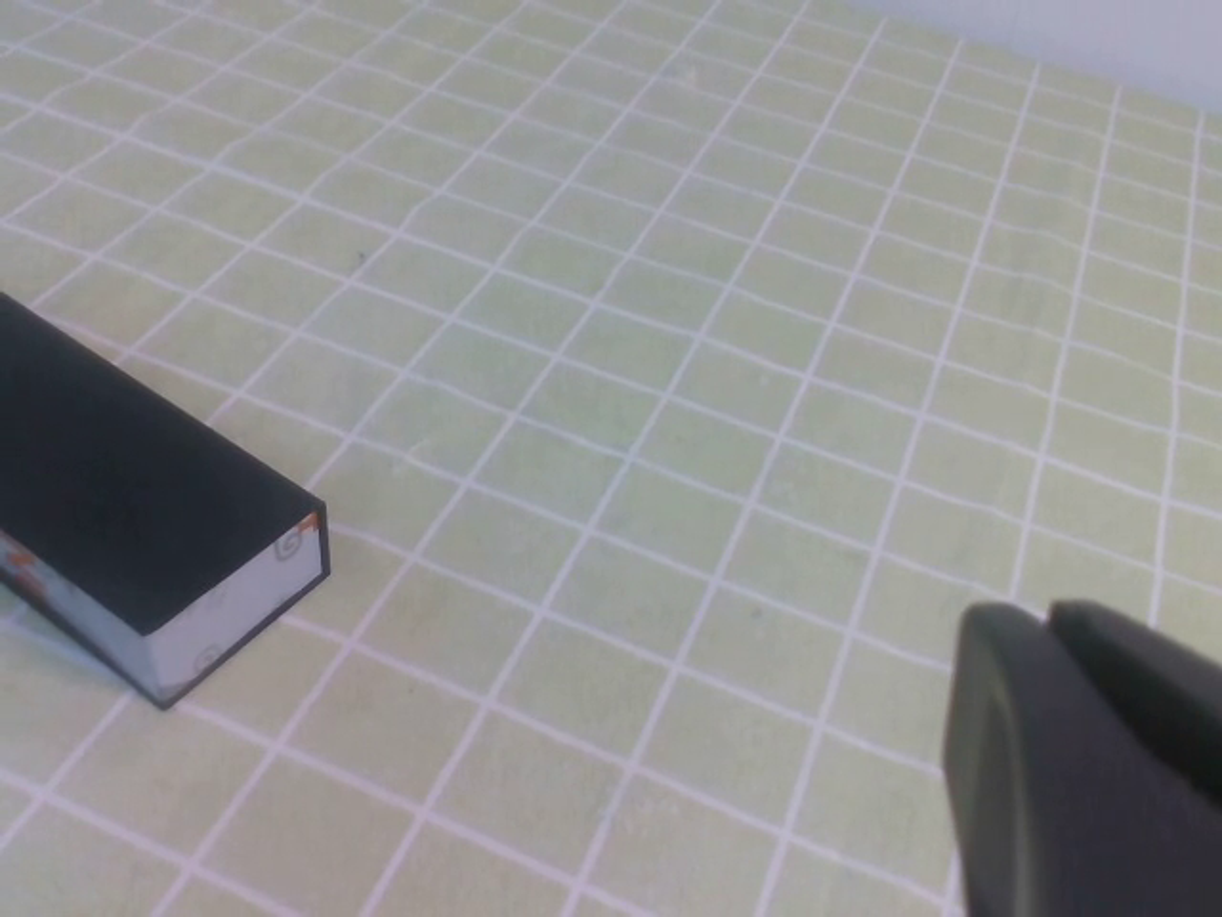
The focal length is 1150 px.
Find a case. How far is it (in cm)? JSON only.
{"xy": [134, 507], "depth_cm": 37.0}
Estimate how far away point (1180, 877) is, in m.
0.063
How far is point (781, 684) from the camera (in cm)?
39.1
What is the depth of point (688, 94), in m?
0.673
